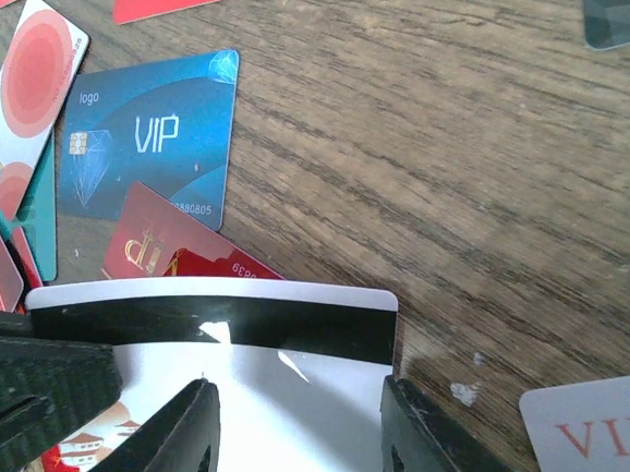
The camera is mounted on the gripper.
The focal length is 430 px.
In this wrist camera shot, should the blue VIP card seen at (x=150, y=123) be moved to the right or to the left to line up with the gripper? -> right
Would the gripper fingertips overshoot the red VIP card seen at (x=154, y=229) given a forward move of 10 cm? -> yes
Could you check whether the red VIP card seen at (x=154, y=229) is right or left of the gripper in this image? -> left
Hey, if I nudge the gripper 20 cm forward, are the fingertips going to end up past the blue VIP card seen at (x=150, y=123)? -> yes
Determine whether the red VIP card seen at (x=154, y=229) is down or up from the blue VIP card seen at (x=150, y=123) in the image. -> down
